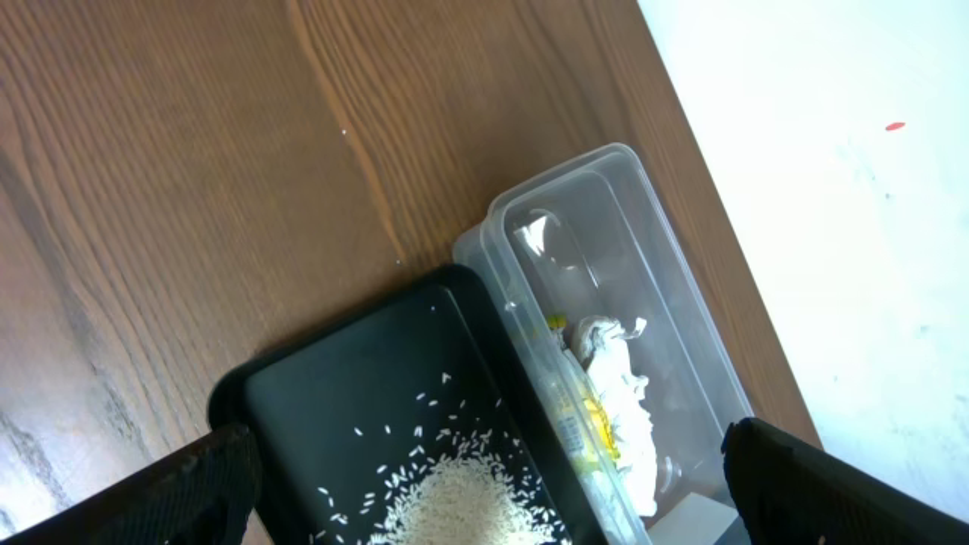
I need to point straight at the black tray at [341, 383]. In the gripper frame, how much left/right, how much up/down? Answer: 4.0 inches to the left and 5.7 inches down
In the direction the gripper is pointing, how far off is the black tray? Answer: about 7.8 inches
